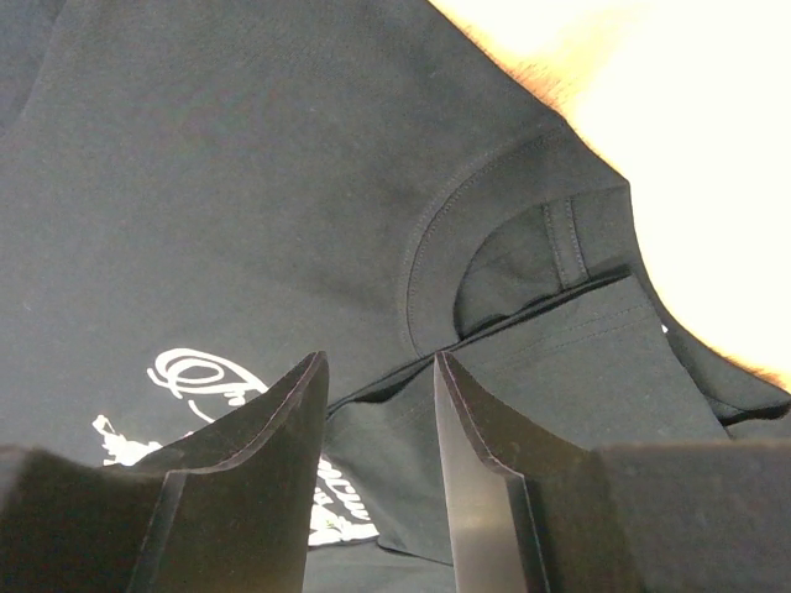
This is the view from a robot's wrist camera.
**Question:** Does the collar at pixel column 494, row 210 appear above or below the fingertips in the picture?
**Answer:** Above

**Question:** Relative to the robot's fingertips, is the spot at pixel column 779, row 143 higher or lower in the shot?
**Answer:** Higher

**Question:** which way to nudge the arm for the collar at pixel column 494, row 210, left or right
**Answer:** Right

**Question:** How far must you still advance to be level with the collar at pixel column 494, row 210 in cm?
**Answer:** Roughly 6.9 cm

